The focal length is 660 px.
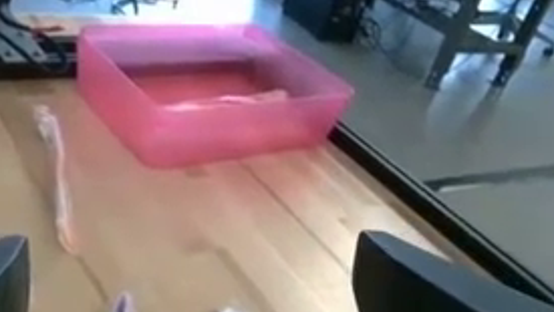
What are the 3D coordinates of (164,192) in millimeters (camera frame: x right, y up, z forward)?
(-101, -32, 572)

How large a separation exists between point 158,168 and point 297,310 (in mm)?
193

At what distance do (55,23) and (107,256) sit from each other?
0.404 m

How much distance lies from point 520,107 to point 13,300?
3776mm

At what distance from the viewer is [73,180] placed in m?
0.544

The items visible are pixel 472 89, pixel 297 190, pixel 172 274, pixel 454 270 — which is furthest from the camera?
pixel 472 89

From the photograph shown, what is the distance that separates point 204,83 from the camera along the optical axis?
2.562 ft

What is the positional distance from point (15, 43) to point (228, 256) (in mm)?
361

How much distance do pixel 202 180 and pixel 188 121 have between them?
57mm

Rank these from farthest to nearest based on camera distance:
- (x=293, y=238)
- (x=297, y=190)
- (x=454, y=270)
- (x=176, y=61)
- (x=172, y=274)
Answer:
1. (x=176, y=61)
2. (x=297, y=190)
3. (x=293, y=238)
4. (x=172, y=274)
5. (x=454, y=270)

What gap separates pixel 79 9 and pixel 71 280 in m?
2.812

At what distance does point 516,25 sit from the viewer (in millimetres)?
3854

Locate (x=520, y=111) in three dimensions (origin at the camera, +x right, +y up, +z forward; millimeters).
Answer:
(1197, 224, 3614)

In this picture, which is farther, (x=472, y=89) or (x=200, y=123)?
(x=472, y=89)

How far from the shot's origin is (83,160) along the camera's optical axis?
22.68 inches

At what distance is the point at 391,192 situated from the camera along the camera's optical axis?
701 mm

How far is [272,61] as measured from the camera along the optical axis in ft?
2.644

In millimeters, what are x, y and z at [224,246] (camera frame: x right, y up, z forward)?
(-44, -73, 535)

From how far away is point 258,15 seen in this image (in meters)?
3.805

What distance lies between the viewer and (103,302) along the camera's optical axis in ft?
1.432

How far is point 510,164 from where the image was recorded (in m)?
3.018

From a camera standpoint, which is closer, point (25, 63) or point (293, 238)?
point (293, 238)

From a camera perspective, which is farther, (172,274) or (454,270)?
(172,274)
